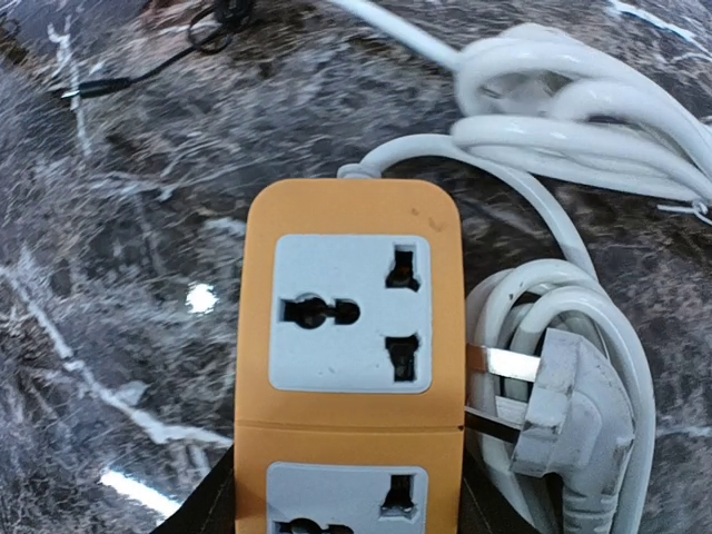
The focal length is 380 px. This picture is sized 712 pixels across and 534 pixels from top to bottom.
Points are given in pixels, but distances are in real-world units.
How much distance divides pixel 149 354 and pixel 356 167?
0.094 metres

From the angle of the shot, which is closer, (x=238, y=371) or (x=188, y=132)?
(x=238, y=371)

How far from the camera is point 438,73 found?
0.127m

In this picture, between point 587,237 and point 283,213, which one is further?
point 587,237

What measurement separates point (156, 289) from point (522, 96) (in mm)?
135

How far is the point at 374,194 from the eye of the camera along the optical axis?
82 millimetres

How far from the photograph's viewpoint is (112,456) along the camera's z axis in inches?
4.34

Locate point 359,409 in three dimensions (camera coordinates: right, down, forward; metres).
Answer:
(0.003, 0.028, 0.072)

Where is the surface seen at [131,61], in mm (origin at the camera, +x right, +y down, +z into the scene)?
(-107, -103, 151)

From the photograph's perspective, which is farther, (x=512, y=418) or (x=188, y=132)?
(x=188, y=132)

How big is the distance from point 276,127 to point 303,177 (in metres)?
0.024

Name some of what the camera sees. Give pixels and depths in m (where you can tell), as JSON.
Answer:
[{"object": "orange power strip", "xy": [352, 324], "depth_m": 0.076}, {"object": "coiled white cable", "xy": [580, 122]}]

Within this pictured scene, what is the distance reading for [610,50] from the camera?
122 mm

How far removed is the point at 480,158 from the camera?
10.7cm

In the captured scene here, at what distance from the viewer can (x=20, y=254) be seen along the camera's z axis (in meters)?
0.136

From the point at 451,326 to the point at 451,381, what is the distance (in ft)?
0.036

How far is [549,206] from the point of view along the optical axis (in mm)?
105

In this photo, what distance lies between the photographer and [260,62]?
0.138m
